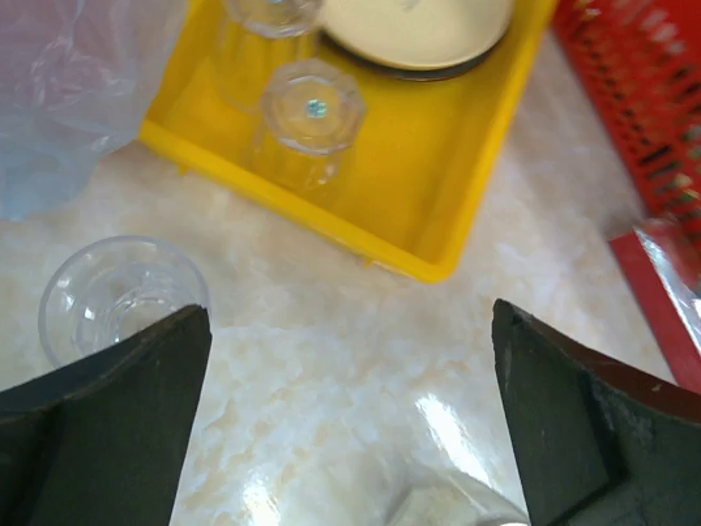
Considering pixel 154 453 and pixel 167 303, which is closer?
pixel 154 453

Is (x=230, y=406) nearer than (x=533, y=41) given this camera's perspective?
Yes

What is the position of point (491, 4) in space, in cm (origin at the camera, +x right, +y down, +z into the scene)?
(12.4, -22.8, 44.2)

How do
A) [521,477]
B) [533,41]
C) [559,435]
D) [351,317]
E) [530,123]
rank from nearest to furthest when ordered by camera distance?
1. [559,435]
2. [521,477]
3. [351,317]
4. [533,41]
5. [530,123]

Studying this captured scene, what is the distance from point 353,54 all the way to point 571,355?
1.132ft

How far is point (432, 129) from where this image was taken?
433 millimetres

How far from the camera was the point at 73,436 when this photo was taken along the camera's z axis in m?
0.078

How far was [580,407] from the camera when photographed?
91 mm

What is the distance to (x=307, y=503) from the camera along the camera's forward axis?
343 millimetres

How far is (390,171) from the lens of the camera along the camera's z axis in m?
0.415

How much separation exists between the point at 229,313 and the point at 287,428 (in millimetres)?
89

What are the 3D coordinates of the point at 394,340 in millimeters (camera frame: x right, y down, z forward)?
(33, 57, 384)

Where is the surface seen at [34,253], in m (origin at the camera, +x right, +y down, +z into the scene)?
(-0.213, -0.006, 0.339)

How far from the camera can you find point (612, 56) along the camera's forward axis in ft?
1.441

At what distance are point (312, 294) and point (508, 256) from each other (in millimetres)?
168

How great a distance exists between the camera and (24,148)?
199 mm

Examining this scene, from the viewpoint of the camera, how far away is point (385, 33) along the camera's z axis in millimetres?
424

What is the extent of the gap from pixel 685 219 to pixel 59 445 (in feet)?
1.581

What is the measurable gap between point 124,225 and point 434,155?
24.9 centimetres

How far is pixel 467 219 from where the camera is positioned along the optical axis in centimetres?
35.5

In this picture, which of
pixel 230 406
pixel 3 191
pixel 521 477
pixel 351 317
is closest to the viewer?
pixel 521 477

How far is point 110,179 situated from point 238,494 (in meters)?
0.235

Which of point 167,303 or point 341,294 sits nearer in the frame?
point 167,303
